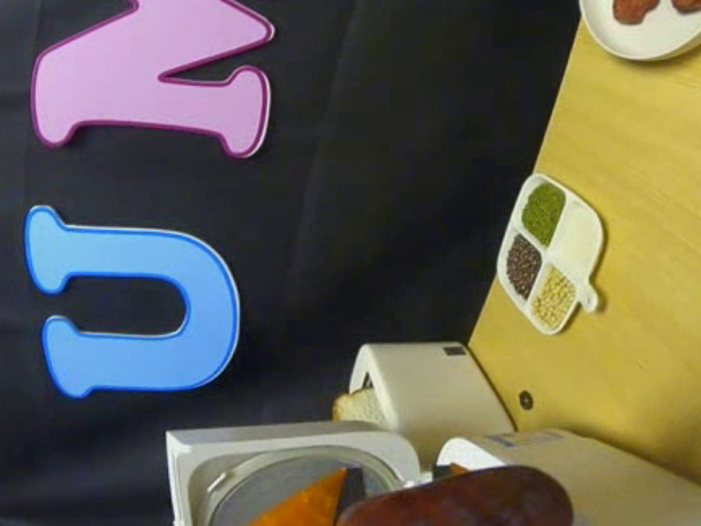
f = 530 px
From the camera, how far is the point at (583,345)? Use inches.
about 19.0 in
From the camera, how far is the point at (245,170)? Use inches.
about 24.7 in
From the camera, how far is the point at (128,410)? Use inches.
about 27.9 in
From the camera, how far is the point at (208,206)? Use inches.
about 25.2 in
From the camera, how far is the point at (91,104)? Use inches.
about 21.6 in
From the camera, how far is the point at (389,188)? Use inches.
about 26.3 in
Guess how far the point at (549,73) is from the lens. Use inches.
about 24.3 in
